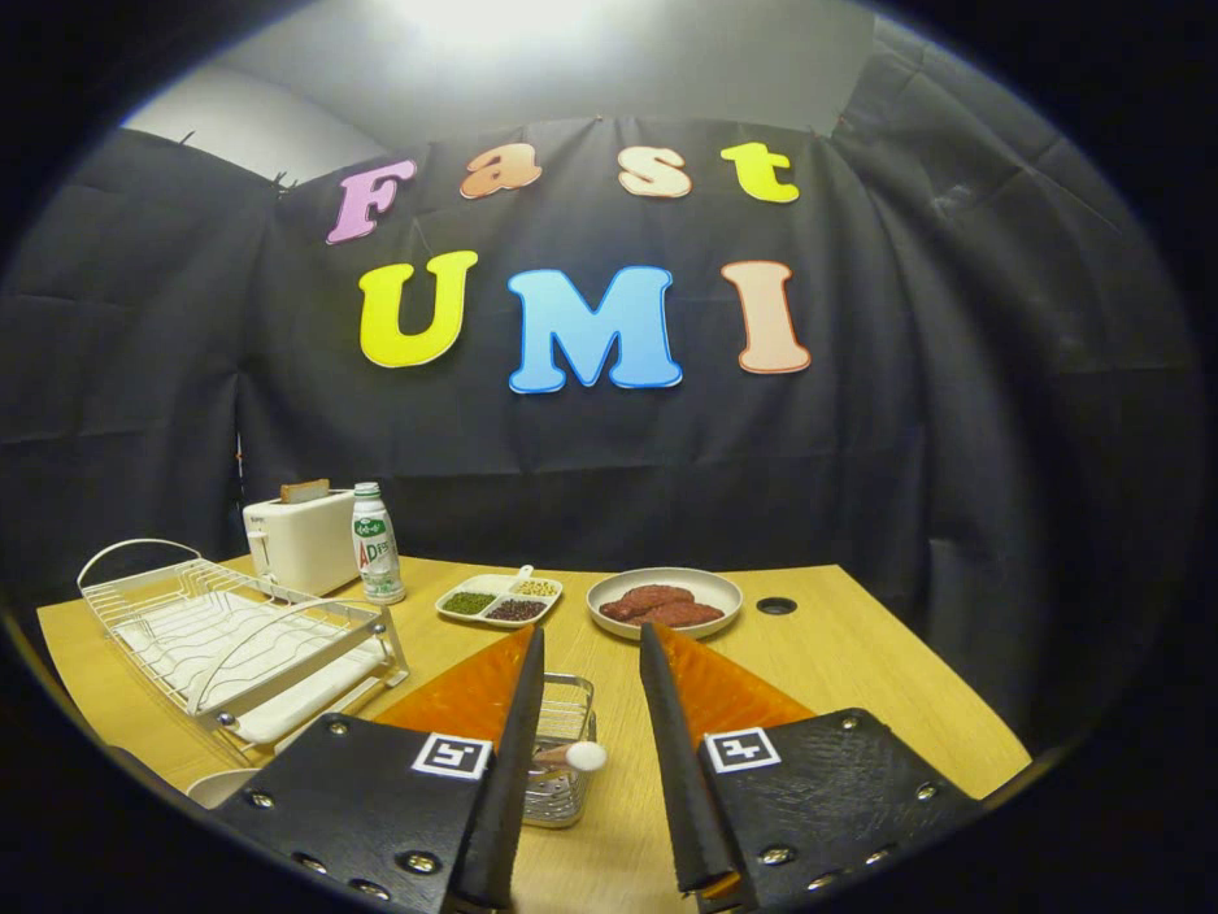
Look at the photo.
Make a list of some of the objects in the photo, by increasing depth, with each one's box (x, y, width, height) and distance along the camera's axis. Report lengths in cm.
1. brown meat patty: [628, 601, 95, 27], 48.2 cm
2. white toaster: [243, 489, 115, 107], 49.9 cm
3. white bottle: [352, 482, 54, 123], 52.4 cm
4. brown meat patty: [600, 584, 95, 37], 53.1 cm
5. white round plate: [587, 567, 156, 74], 56.7 cm
6. yellow letter: [721, 142, 78, 62], 78.8 cm
7. yellow letter: [618, 145, 74, 52], 80.8 cm
8. pink letter: [721, 261, 89, 113], 81.1 cm
9. yellow letter: [460, 143, 81, 57], 81.9 cm
10. blue letter: [508, 266, 174, 127], 82.8 cm
11. pink letter: [327, 160, 90, 84], 83.3 cm
12. yellow letter: [360, 251, 118, 116], 85.0 cm

